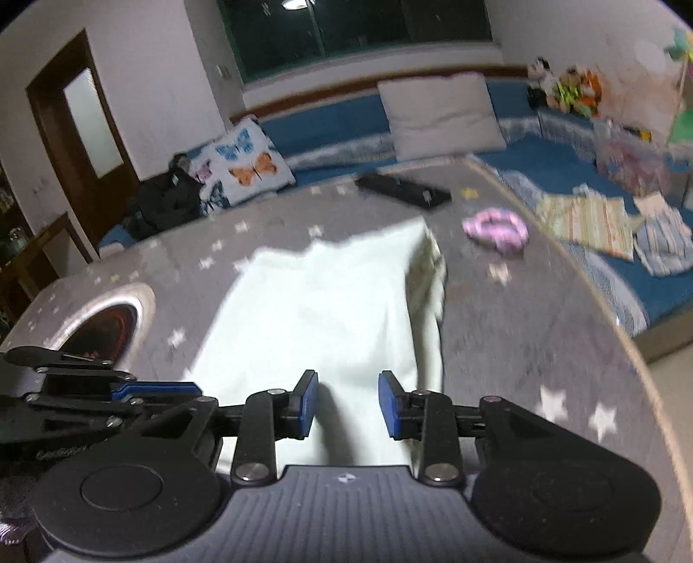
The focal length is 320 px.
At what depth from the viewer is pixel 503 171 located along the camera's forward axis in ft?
3.865

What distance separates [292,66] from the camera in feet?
6.708

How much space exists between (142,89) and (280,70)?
110.7 cm

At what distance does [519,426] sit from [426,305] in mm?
162

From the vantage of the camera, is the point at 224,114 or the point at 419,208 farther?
the point at 224,114

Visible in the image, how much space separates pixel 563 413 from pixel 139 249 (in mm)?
712

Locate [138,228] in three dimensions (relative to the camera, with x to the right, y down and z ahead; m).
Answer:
(-1.055, -0.358, 1.348)

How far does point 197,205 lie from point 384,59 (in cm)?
171.4

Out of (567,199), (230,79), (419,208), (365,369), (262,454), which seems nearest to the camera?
(262,454)

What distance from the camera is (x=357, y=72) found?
1940 mm

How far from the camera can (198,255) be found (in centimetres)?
43.5

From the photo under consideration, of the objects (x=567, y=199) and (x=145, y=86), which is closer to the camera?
(x=567, y=199)

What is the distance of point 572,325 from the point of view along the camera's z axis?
0.191m

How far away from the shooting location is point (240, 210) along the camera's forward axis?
53.5 centimetres

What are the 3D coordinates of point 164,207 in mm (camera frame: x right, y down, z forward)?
(-930, -468, 1398)

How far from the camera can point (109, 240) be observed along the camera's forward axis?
1315mm

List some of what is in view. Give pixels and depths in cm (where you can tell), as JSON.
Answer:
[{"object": "black remote", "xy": [403, 191], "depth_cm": 39.2}, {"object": "pink hair band", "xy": [496, 230]}]

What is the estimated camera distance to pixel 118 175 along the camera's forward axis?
6.587ft
